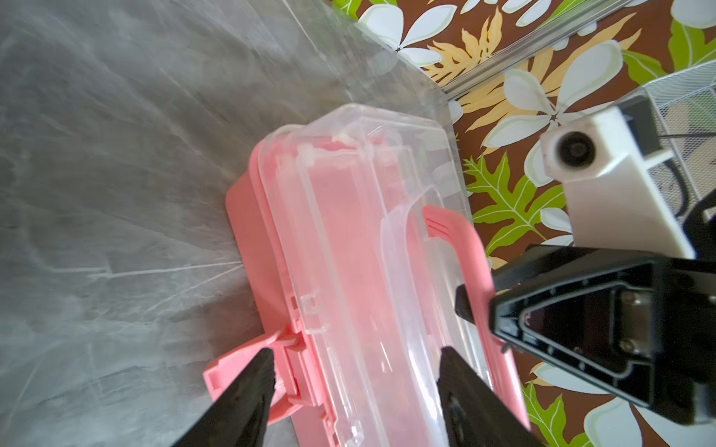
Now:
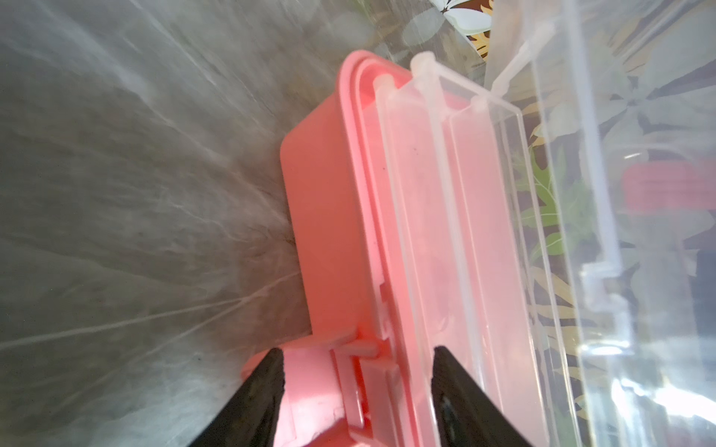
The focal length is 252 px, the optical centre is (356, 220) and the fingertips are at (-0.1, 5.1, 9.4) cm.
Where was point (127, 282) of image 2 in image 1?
[179, 246]
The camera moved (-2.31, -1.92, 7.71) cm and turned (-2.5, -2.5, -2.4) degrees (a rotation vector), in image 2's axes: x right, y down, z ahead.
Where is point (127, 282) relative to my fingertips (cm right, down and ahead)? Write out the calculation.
Same point in image 1: (179, 246)
Lens distortion: small
Corrected for the turn = (179, 246) rotated by (2.5, 2.5, 2.4) degrees = (195, 227)
Parallax in x = 195 - 127 = 68 px
Pixels from centre = 195 - 356 = -161 px
Depth = (focal length * move right - pixels from centre * move ahead) / parallax = (252 * (-2.31) - (-161) * 7.71) / 68 = (-582.12 - (-1241.31)) / 68 = 659.19 / 68 = 9.7 cm
Right of the camera: about -8.8 cm
Down from the camera: about 2.2 cm
Offset = (right, down, depth) - fingertips = (-8.8, 2.2, 9.7) - (-0.1, 5.1, 9.4) = (-8.7, -2.9, 0.3) cm
If I closed now, would that point be between the fingertips? no
